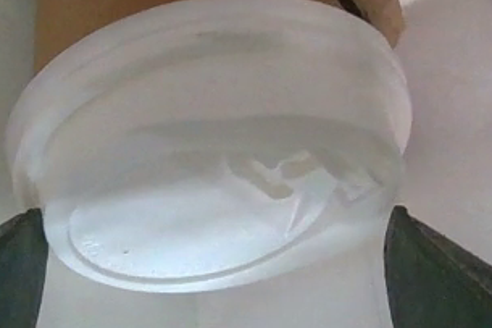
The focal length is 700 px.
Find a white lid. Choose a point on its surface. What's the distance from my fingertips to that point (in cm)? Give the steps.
Where the fingertips would meet: at (212, 226), depth ≈ 14.9 cm
White lid: at (207, 134), depth ≈ 12.8 cm
Ahead = object depth − fingertip depth = 12.8 − 14.9 = -2.1 cm
Right of the fingertips ≈ -0.1 cm
Down from the fingertips ≈ -1.9 cm
Straight-line distance = √(ahead² + right² + down²) = √((-2.1)² + (-0.1)² + (-1.9)²) = 2.8 cm
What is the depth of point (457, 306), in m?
0.103
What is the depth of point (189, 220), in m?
0.145
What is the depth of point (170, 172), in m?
0.133
